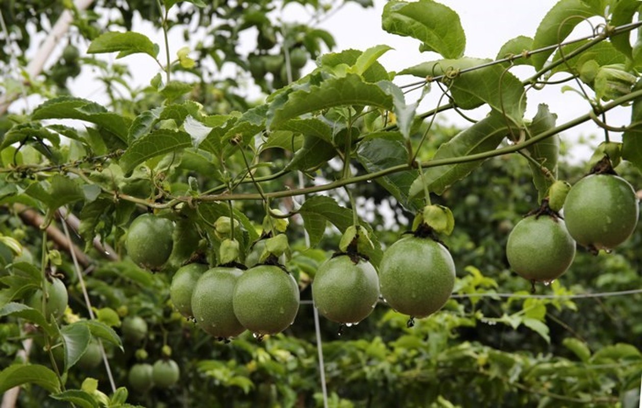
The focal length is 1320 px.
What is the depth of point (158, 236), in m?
1.17
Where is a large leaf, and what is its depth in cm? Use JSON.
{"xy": [477, 85], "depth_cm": 105.7}
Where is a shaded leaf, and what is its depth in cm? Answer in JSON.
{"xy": [458, 149], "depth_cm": 107.5}
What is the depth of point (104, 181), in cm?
122.9
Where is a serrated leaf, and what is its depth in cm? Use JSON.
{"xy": [331, 98], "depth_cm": 101.3}
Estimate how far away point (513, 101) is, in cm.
105.7
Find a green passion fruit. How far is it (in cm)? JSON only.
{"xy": [417, 276], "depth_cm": 99.3}
